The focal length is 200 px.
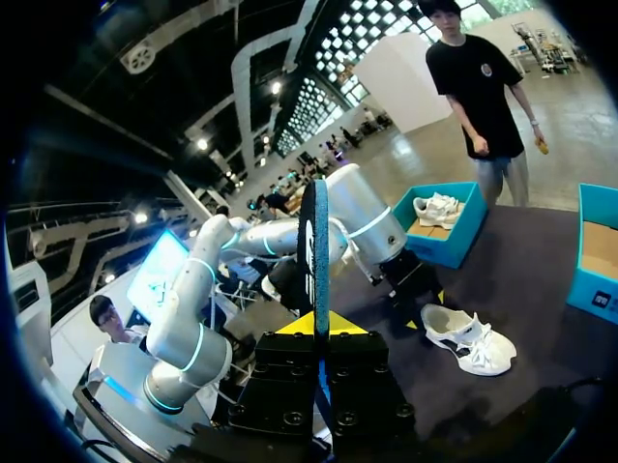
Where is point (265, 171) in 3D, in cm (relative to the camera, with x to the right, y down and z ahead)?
(-170.9, -232.9, 757.1)

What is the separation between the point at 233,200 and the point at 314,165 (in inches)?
133.22

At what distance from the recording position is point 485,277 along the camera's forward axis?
419mm

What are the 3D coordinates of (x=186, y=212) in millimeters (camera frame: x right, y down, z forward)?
(-4504, -731, 6464)

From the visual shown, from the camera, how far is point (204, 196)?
7.222 meters

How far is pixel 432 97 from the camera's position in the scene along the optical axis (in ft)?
12.168

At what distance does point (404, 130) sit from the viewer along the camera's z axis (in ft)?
17.317

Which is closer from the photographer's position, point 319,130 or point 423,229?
point 423,229

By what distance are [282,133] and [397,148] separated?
4875mm

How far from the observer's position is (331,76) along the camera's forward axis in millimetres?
5914

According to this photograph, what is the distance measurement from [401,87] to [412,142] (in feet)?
5.815

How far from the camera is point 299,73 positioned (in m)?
6.038

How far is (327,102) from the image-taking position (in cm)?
677.4

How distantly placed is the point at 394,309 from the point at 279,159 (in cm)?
794.6

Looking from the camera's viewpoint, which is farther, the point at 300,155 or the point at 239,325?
the point at 300,155

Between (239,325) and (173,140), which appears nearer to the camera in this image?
(239,325)

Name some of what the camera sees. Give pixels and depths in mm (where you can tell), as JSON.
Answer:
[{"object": "shoe", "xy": [471, 340], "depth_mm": 272}, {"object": "insole", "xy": [314, 251]}]

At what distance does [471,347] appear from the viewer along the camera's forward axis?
0.885 feet
